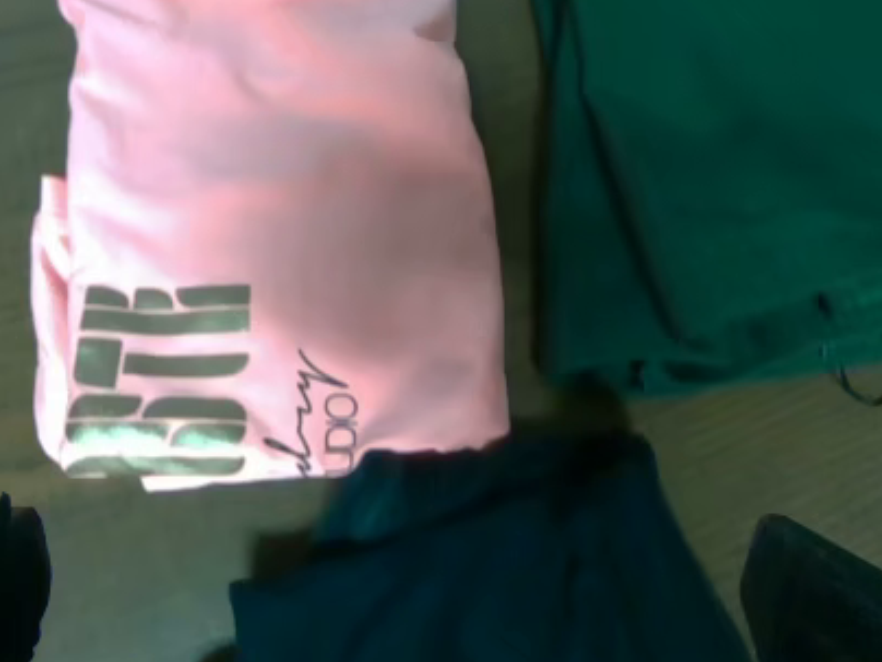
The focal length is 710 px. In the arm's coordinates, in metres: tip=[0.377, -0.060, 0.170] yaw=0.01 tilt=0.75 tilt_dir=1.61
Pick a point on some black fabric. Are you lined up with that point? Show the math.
Black fabric: at (498, 584)
Where the gripper would land, going straight down: (407, 555)
Error right in the image ≈ 0.032 m
Error up in the image ≈ -0.009 m
Image right, in the arm's axes = (cos(yaw), sin(yaw)) = (cos(0.01), sin(0.01)) = (1.000, 0.010)
Image up, in the arm's axes = (-sin(yaw), cos(yaw)) = (-0.010, 1.000)
Move = error right · image right + error up · image up = 0.032 · (1.000, 0.010) + (-0.009) · (-0.010, 1.000) = (0.032, -0.009) m
Goal = tip + move = (0.377, -0.060) + (0.032, -0.009) = (0.409, -0.069) m
Length of the move = √(0.032² + (-0.009)²) = 0.033 m
Lined up (within 0.02 m)? 0.033 ≥ 0.02, so no
